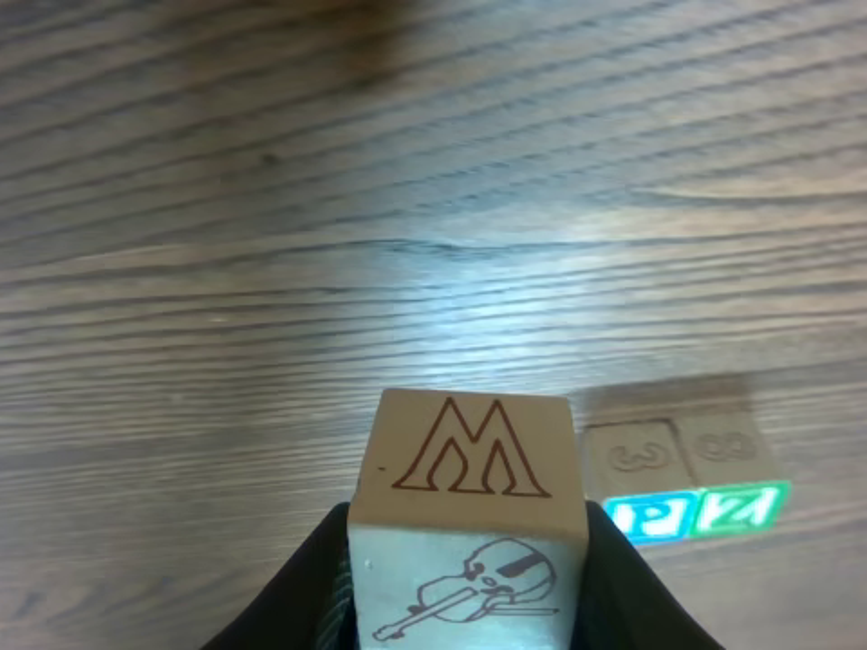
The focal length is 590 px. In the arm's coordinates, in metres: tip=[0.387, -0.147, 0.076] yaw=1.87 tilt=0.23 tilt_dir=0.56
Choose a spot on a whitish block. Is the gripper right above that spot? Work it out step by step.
Whitish block: at (465, 520)
Going straight down, the gripper lands at: (447, 534)
Error right in the image ~ 0.002 m
Error up in the image ~ 0.019 m
Image right, in the arm's axes = (cos(yaw), sin(yaw)) = (cos(1.87), sin(1.87)) = (-0.295, 0.956)
Image up, in the arm's axes = (-sin(yaw), cos(yaw)) = (-0.956, -0.295)
Move = error right * image right + error up * image up = 0.002 * (-0.295, 0.956) + 0.019 * (-0.956, -0.295) = (-0.019, -0.004) m
Target = tip + move = (0.387, -0.147) + (-0.019, -0.004) = (0.368, -0.151) m
Distance to move = sqrt((-0.019)**2 + (-0.004)**2) = 0.019 m
Lined up (within 0.02 m)? 0.019 < 0.02, so yes
